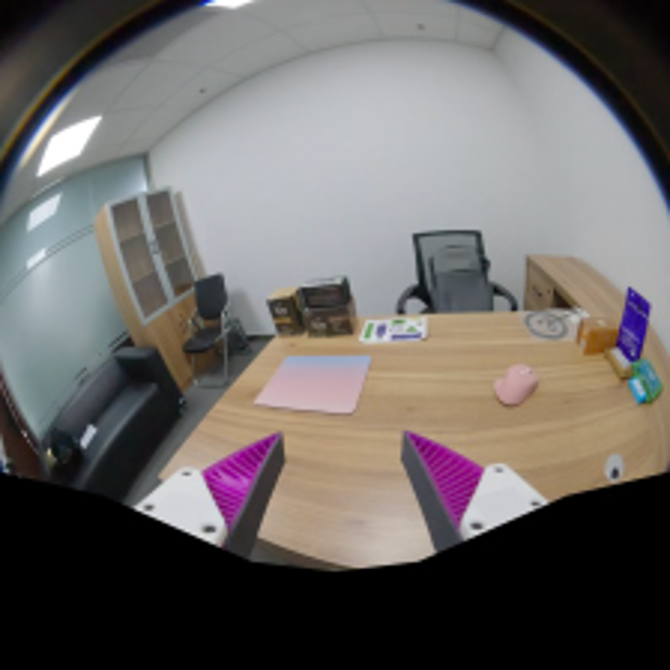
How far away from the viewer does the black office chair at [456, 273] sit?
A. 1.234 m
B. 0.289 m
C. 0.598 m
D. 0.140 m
A. 1.234 m
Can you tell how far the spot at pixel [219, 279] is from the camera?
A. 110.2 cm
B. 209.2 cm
B. 209.2 cm
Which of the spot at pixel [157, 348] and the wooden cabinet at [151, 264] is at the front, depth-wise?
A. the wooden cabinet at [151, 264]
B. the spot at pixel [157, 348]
B. the spot at pixel [157, 348]
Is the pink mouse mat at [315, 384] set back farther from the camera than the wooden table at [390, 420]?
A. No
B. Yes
B. Yes
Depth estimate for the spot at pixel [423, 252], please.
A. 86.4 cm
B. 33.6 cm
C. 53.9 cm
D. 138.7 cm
D. 138.7 cm
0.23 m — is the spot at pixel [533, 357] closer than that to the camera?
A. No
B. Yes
A. No
